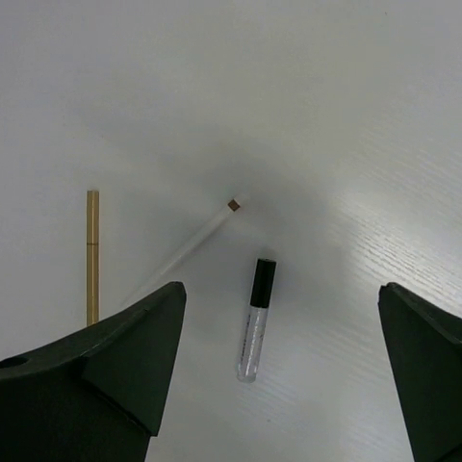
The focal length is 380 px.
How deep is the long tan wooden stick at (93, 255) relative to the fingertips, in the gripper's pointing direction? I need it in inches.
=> 3.8 inches
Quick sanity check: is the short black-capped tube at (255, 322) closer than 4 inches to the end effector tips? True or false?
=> False
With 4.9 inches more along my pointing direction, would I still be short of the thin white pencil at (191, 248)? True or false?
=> False
